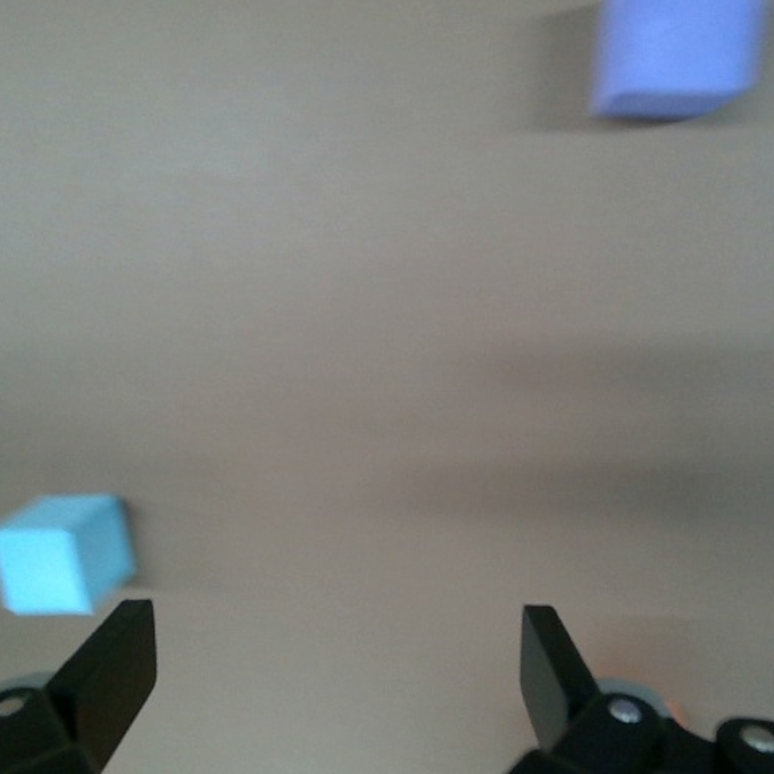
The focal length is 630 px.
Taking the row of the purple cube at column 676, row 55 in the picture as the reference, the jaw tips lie below it.
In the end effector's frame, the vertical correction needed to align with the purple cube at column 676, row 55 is 0.203m up.
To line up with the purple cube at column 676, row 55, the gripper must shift right.
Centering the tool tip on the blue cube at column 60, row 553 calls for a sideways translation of 0.200m left.
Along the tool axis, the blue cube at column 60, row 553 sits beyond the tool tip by 0.239m.
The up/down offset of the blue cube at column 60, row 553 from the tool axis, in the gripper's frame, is 0.076m down.
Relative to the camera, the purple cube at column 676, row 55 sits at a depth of 0.296m.
